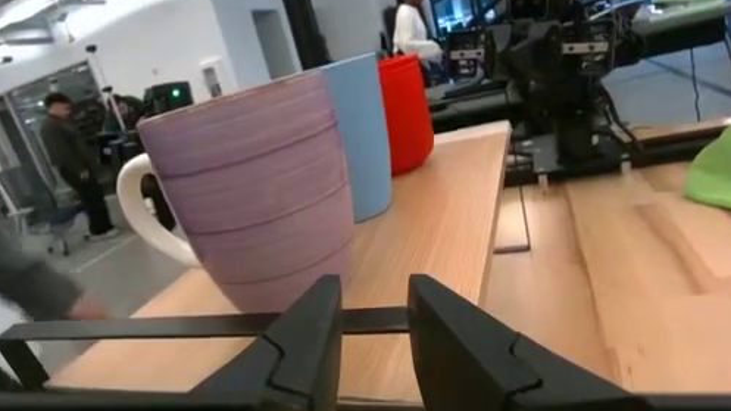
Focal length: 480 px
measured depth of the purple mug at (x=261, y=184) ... 18.5 cm
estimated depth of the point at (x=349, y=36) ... 491.4 cm
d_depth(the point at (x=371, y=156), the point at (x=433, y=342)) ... 22.4 cm
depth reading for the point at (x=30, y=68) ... 458.1 cm
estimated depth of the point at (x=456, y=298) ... 9.3 cm
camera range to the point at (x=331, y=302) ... 8.8 cm
